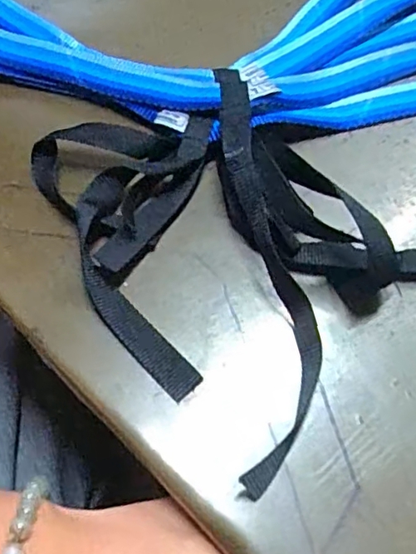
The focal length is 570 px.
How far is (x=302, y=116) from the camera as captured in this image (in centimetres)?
33.1

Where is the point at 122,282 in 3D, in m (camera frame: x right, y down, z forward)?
(-0.044, 0.003, 0.294)

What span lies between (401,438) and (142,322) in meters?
0.130

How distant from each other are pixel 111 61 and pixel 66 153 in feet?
0.256

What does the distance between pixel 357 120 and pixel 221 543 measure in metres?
0.244

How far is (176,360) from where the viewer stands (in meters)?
0.272

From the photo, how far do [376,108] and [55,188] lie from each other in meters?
0.202

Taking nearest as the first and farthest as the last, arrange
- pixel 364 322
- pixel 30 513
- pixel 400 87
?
pixel 30 513
pixel 364 322
pixel 400 87

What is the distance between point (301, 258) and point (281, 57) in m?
0.145

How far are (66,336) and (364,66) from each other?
0.822 feet

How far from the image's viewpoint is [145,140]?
0.322 meters

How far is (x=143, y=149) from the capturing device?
31.9cm

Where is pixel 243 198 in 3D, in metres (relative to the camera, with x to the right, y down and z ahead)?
(0.019, -0.042, 0.295)

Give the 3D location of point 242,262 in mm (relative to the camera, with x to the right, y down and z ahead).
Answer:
(18, -8, 297)

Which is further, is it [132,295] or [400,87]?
[400,87]

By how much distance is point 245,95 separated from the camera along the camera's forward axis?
1.064 ft

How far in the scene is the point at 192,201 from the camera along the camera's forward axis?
31.3 cm

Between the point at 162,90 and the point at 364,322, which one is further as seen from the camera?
the point at 162,90

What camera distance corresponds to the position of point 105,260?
0.975 feet

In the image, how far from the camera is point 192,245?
11.91 inches

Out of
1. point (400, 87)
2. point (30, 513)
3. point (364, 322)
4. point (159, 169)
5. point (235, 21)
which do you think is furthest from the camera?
point (235, 21)

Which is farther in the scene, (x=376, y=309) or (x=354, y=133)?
(x=354, y=133)

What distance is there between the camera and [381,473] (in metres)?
0.251
